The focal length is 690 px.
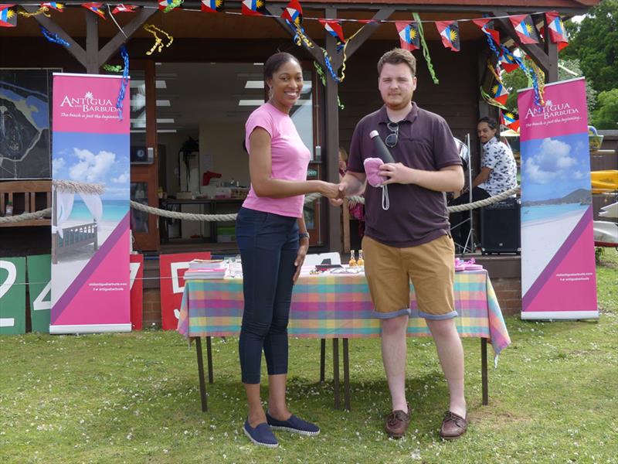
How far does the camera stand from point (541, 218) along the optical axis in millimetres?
5941

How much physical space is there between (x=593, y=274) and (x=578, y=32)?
39698 millimetres

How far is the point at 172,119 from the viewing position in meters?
16.4

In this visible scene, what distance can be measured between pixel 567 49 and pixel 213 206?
1444 inches

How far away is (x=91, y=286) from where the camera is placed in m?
5.62

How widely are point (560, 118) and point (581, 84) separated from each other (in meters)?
0.34

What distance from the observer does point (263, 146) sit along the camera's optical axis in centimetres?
299

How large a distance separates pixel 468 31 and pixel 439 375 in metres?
4.99

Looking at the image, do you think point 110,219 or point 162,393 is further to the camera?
point 110,219

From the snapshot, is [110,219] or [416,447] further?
[110,219]

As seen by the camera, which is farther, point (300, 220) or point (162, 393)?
point (162, 393)

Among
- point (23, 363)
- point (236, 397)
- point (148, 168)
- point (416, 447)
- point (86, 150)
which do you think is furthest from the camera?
point (148, 168)

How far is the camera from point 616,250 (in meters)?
12.0

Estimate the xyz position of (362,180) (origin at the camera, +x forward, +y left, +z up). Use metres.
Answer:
(3.45, -0.27, 0.26)

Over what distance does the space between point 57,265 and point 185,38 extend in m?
3.39

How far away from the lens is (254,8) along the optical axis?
5.87 meters

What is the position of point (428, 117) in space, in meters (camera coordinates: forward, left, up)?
(3.20, -0.56, 0.53)

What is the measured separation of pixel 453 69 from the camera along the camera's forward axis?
8.51 metres

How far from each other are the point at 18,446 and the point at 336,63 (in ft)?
14.2

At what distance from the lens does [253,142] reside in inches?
118

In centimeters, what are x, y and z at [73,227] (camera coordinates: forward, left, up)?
(563, 193, 3)

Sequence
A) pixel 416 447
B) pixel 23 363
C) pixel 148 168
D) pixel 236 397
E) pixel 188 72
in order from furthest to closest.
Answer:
pixel 188 72, pixel 148 168, pixel 23 363, pixel 236 397, pixel 416 447

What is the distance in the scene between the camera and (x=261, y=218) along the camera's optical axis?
306 centimetres
